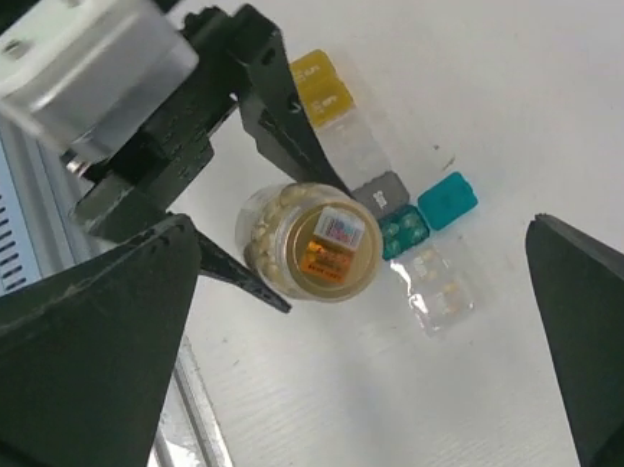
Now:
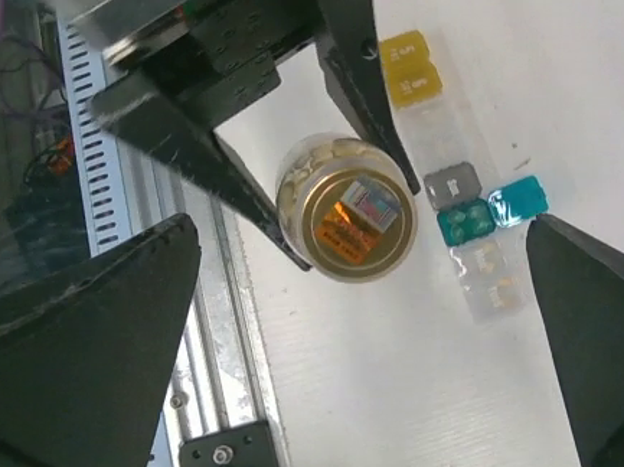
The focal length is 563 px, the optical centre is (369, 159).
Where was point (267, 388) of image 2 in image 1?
[221, 451]
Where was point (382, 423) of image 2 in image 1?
[349, 463]
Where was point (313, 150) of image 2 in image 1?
moved
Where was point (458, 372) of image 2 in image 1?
[420, 392]
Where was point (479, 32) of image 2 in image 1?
[382, 42]
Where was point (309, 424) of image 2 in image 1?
out of view
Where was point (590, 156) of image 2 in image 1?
[512, 144]
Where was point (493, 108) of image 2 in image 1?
[409, 114]
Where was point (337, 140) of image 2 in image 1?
moved
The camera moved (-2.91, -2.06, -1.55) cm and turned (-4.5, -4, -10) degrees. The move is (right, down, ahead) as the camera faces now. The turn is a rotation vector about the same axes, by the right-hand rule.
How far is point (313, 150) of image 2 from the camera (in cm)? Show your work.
Same point in image 1: it moved, so can't triangulate
Depth by eye ≈ 21.7 cm
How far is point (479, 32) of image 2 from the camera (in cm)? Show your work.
Same point in image 1: (382, 42)
Lens distortion: small
With the camera's turn undone = (382, 42) rotated by (4.5, 4, 10) degrees = (447, 2)
Disparity in x = 447 - 479 = -32 px
Pixels from centre = 447 - 369 = 78 px
Depth = (focal length · move right - pixels from centre · move ahead) / disparity = (563 · (-2.91) - 78 · (-1.55)) / (-32) = (-1638.33 - (-120.9)) / (-32) = -1517.43 / (-32) = 47.4 cm
